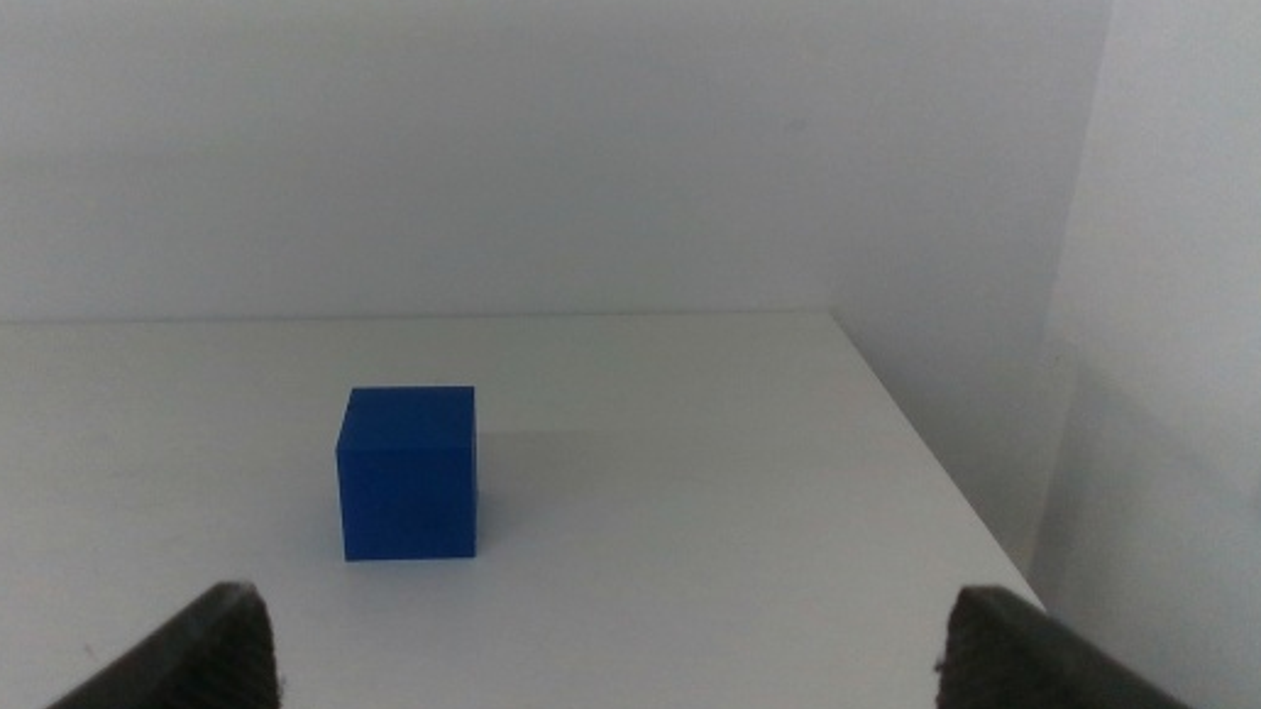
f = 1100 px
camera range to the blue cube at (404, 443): 40.7 cm
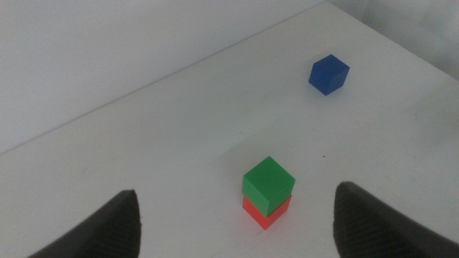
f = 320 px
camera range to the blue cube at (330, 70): 63.3 cm
